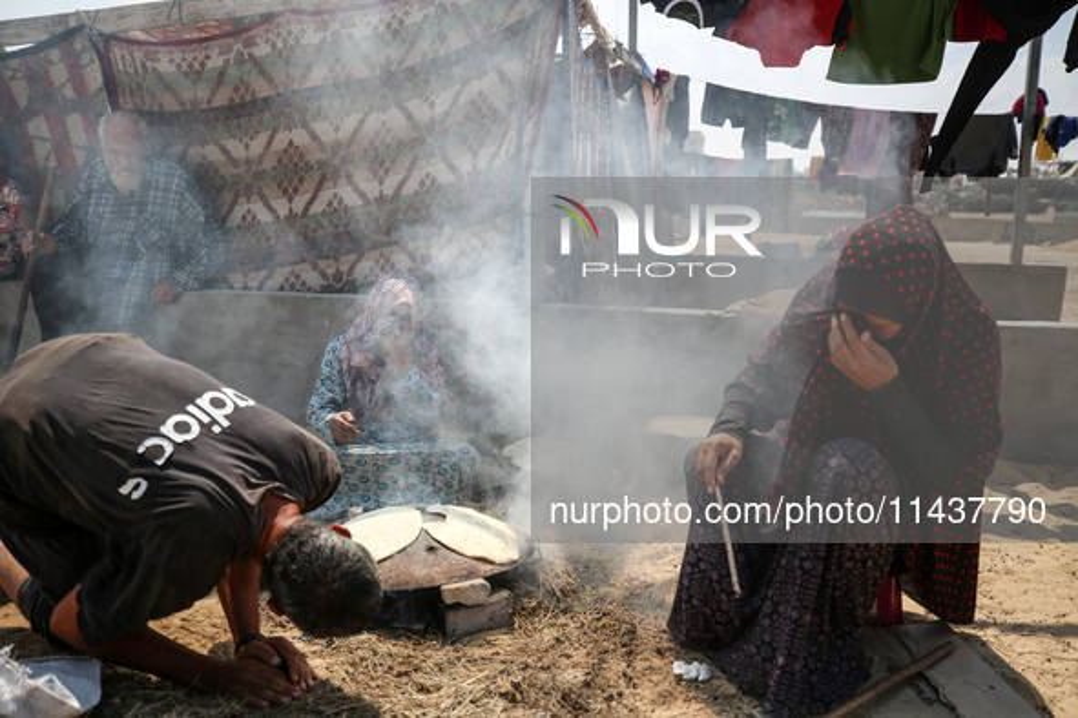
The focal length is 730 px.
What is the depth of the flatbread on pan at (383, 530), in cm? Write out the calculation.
Edges: (358, 543), (420, 510)
Actual span ≈ 32.1 cm
Span in pixels = sqrt((420 - 358)^2 + (543 - 510)^2) = 70 px
Depth = focal length * actual span / span in pixels = 730 * 32.1 / 70 = 334.8 cm
